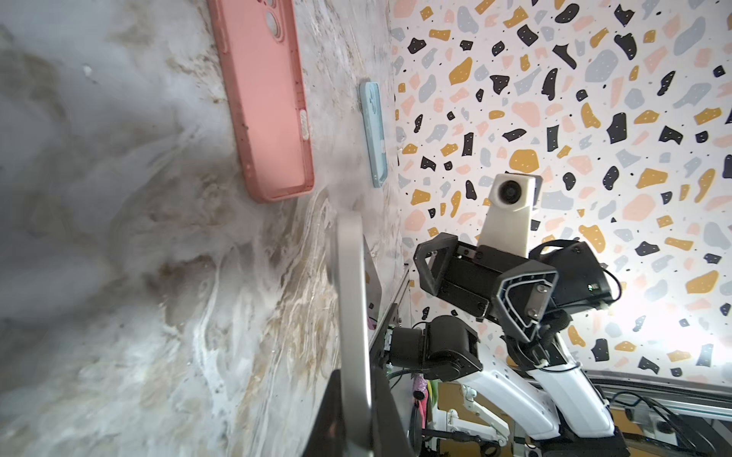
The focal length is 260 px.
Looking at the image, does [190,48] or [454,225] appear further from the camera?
[454,225]

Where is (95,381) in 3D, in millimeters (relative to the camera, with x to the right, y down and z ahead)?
(-97, 48, 93)

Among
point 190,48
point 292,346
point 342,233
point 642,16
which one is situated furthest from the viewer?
point 642,16

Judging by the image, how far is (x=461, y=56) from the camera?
61.0 centimetres

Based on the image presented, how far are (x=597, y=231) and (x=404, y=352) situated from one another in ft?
1.831

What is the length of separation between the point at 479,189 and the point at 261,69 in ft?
2.010

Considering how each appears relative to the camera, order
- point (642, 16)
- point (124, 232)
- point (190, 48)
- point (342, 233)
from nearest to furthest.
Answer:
point (342, 233)
point (124, 232)
point (190, 48)
point (642, 16)

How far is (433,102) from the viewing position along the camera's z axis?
649mm

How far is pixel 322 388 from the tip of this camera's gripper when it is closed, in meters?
0.183

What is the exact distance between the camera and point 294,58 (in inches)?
8.20

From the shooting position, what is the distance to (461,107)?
2.080 ft

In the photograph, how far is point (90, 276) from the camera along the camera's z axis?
3.65 inches

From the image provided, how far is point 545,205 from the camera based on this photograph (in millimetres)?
628

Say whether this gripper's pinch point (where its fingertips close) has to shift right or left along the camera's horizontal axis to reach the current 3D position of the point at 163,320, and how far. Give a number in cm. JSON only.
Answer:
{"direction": "left", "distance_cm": 8.8}

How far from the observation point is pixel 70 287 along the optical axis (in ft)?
0.288

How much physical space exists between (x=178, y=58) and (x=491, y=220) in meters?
0.273

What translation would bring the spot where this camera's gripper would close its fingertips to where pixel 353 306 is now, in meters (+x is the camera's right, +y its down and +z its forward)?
(-0.001, -0.035, -0.026)

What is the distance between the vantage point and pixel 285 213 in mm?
203

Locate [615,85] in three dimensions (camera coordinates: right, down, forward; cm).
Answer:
(54.3, -30.9, 54.8)

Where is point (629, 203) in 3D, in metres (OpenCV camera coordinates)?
(0.611, -0.079, 0.585)

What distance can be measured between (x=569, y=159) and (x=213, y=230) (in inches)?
29.37

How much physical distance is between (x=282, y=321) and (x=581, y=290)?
0.302 meters

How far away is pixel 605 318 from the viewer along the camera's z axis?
64.2cm

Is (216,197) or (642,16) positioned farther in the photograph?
(642,16)

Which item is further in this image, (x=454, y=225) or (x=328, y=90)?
(x=454, y=225)

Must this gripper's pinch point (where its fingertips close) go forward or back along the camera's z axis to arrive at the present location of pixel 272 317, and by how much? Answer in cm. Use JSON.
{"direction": "forward", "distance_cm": 9.1}
